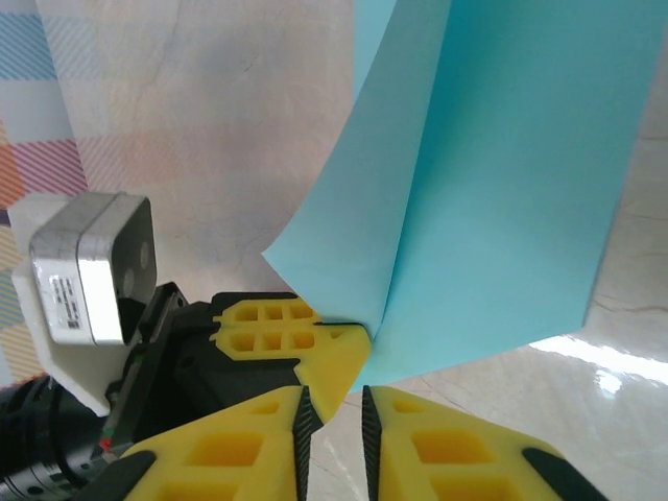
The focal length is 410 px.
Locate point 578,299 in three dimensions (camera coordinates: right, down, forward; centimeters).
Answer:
(6.9, 1.3, 11.3)

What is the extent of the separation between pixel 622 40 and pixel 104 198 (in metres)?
0.157

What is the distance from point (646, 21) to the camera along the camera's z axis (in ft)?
0.286

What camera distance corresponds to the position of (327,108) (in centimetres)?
16.9

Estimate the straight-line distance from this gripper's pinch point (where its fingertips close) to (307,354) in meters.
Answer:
0.068

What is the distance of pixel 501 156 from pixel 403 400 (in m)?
0.078

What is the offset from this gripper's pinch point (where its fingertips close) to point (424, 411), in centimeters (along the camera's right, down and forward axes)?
(1.6, -0.6, -1.9)

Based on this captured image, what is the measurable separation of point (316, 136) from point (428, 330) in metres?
0.094

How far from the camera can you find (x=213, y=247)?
0.301m

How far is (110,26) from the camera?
0.348m

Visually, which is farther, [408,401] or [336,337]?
[336,337]

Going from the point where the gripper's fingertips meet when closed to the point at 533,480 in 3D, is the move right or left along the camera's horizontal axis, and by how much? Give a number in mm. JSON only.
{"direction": "right", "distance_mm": 26}

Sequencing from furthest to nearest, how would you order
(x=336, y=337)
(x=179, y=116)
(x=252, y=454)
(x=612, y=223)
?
(x=179, y=116)
(x=336, y=337)
(x=612, y=223)
(x=252, y=454)

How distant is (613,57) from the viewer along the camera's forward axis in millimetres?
93

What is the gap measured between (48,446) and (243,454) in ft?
0.461

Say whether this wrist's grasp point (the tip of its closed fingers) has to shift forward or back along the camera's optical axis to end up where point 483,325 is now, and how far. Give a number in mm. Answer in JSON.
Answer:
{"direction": "forward", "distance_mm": 46}

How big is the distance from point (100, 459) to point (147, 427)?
0.072ft

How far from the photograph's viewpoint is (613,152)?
9.8 cm

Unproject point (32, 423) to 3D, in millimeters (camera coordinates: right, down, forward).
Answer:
(-121, 70, 166)

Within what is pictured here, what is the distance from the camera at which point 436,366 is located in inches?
6.35

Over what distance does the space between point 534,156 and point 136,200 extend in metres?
0.131

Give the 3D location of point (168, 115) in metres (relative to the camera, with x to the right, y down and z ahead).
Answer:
(-0.118, -0.101, 0.301)

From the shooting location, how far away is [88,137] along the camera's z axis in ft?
1.723

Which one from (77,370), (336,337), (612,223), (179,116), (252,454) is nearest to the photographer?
(252,454)

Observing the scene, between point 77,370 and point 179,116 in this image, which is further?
point 179,116

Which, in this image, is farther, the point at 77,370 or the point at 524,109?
the point at 77,370

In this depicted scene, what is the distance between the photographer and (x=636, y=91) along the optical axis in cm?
9.1
